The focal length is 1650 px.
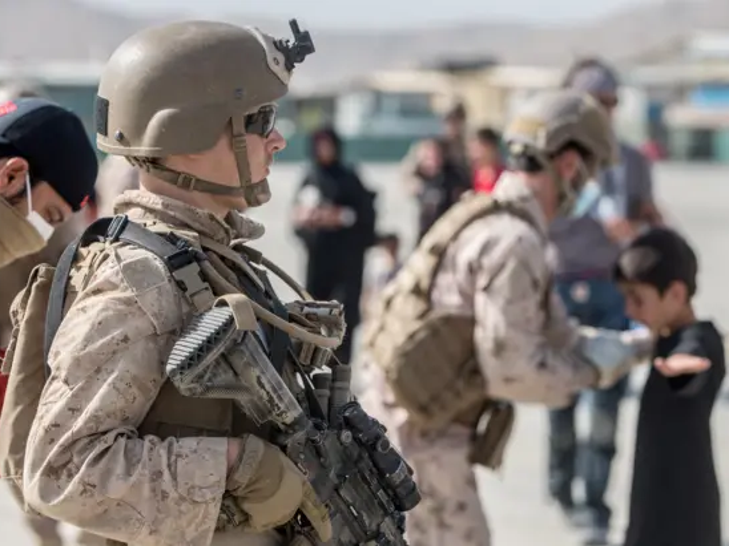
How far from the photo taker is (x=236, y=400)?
2972 millimetres

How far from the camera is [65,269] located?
3.01 metres

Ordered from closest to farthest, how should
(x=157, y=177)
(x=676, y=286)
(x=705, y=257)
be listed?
(x=157, y=177) < (x=676, y=286) < (x=705, y=257)

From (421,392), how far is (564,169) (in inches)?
33.6

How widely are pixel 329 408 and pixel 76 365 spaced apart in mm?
549

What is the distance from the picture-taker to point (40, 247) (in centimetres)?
405

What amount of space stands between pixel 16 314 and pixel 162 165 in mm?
427

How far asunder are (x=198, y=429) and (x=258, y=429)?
12 cm

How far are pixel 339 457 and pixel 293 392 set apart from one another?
15 centimetres

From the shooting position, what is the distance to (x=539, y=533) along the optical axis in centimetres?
714

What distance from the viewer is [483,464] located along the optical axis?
492 centimetres

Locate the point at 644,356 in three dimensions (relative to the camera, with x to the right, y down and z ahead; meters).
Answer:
(0.83, 0.25, 4.92)

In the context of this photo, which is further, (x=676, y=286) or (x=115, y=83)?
(x=676, y=286)

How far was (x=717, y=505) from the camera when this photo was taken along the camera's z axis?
4.44m

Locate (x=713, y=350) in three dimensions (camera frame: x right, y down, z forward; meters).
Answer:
(0.95, 0.21, 4.50)

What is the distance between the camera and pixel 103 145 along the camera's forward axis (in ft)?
10.5

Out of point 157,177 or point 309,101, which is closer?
point 157,177

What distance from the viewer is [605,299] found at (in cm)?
703

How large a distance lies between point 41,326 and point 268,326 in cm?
42

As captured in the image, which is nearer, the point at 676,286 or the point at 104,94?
the point at 104,94

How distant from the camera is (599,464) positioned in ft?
22.6

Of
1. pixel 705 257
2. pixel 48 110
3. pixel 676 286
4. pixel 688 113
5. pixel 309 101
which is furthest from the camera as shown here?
pixel 688 113

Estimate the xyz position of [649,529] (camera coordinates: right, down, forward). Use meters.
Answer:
(0.76, 0.68, 4.40)
